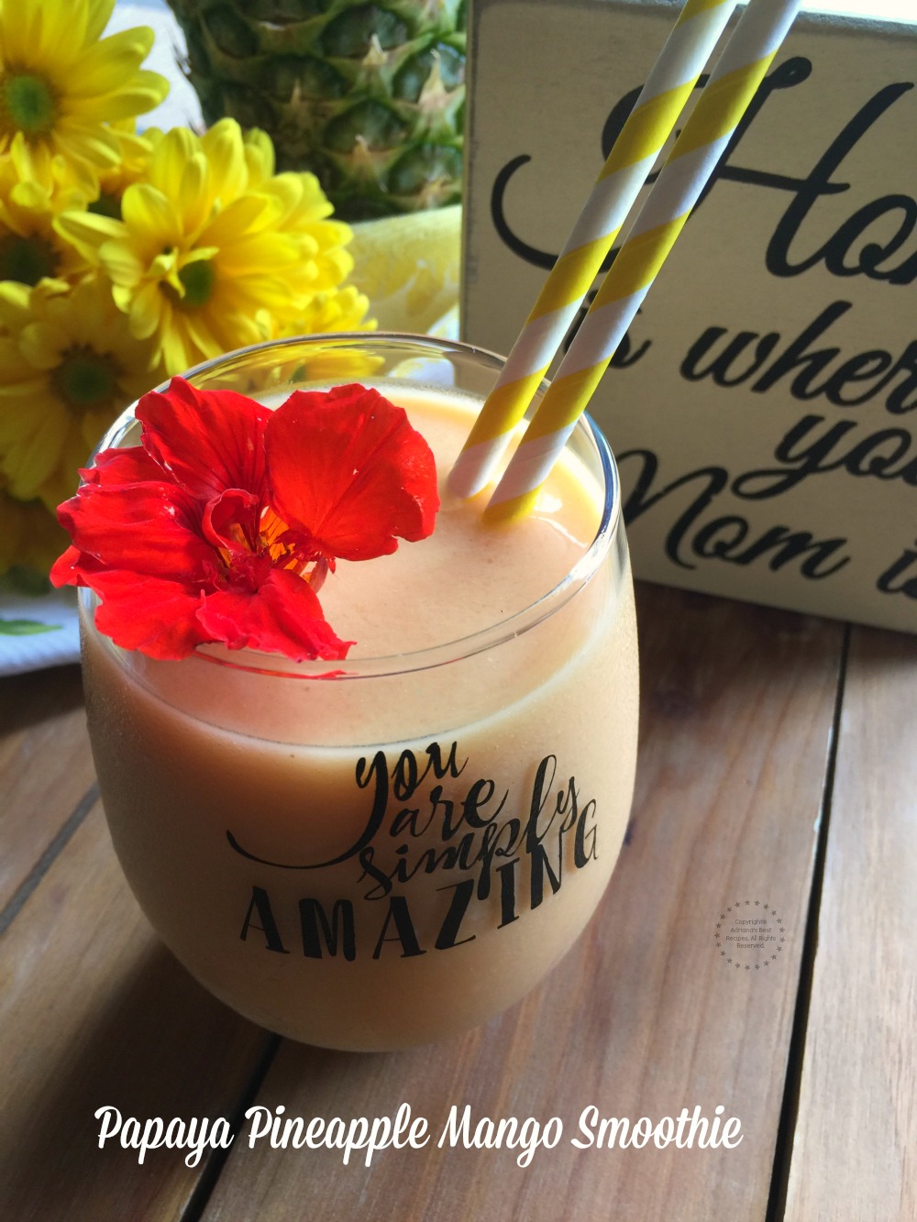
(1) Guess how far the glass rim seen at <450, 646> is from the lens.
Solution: Approximately 229 mm.
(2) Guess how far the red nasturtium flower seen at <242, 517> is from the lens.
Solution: Approximately 237 mm.
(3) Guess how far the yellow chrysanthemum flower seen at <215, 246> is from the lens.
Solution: Approximately 336 mm.
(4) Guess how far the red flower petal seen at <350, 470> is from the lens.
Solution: Approximately 237 mm.
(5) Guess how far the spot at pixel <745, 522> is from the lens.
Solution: Approximately 364 mm.
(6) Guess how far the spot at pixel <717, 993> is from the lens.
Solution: Approximately 296 mm.
